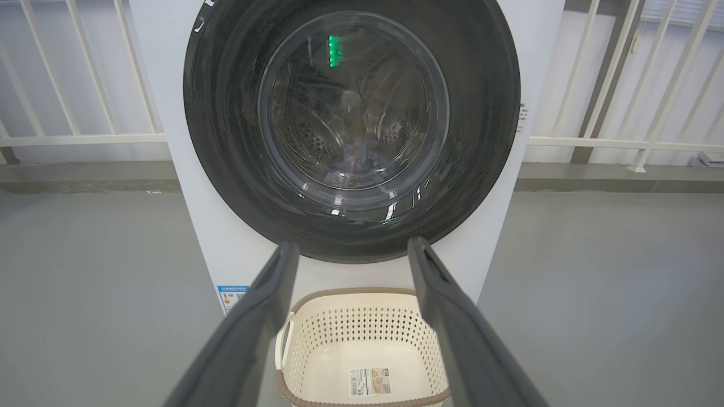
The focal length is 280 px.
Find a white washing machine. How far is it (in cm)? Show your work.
Position in the image: (337, 102)
Edge pixels: (172, 154), (522, 154)
Span in the image = 522 − 172 = 350 px
Actual span ≈ 55.7 cm
Depth = focal length × actual span / span in the image = 280 × 55.7 / 350 = 44.6 cm
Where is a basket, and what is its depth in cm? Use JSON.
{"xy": [358, 358], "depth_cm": 55.8}
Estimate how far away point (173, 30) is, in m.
0.34
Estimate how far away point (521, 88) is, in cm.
40.2
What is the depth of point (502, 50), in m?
0.34
